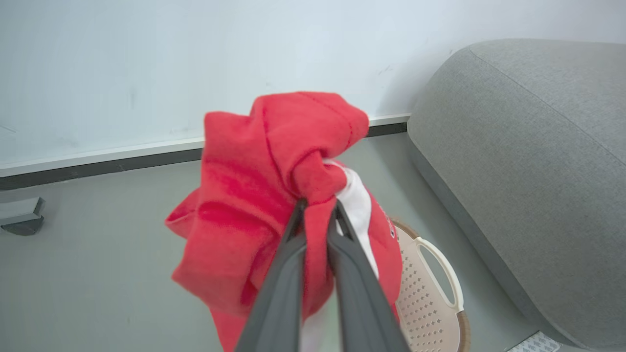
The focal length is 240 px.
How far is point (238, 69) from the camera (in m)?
0.502
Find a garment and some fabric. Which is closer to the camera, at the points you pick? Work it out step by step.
Garment: pixel (268, 166), depth ≈ 9.2 cm
Fabric: pixel (518, 125), depth ≈ 36.7 cm
Comparison: 9.2 < 36.7
Closer to the camera: garment
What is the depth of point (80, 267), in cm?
44.7
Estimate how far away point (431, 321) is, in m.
0.360
